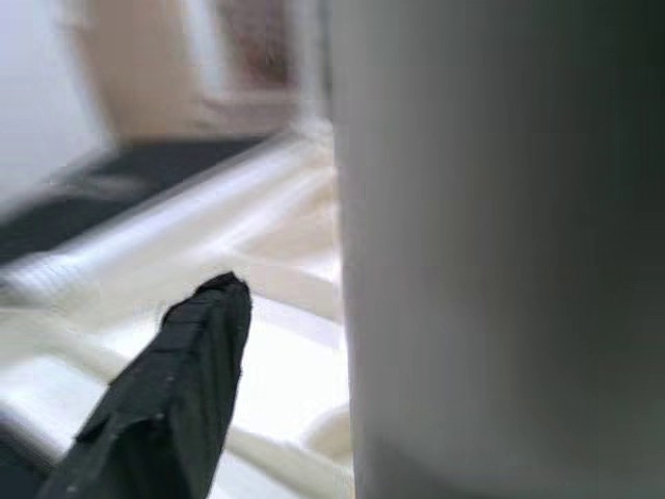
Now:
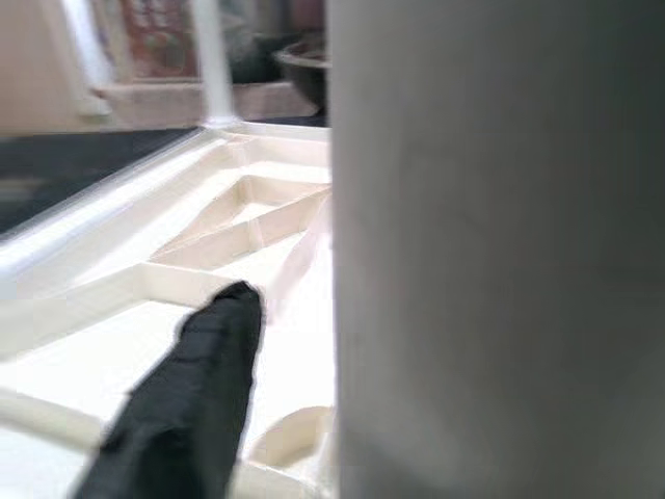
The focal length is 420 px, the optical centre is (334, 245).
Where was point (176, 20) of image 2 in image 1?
[278, 31]
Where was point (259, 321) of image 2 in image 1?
on the gripper
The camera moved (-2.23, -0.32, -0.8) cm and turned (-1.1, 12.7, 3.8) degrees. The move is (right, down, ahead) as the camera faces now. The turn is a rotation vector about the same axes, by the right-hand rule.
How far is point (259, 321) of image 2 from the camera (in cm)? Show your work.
In image 1: it moves with the camera, so can't triangulate
Estimated depth ≈ 9.3 cm
